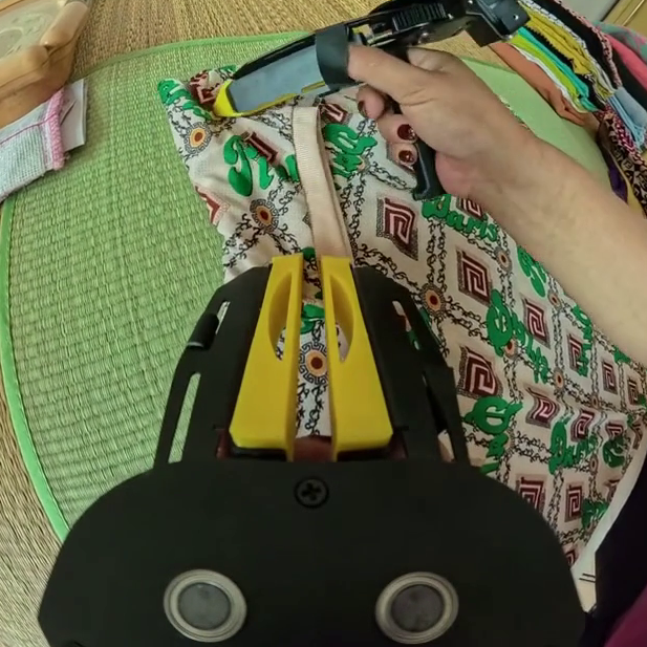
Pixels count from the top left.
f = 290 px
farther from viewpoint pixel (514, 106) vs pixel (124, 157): Pixel (514, 106)
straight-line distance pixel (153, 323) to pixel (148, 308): 12 millimetres
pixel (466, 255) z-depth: 280 millimetres
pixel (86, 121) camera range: 203 millimetres
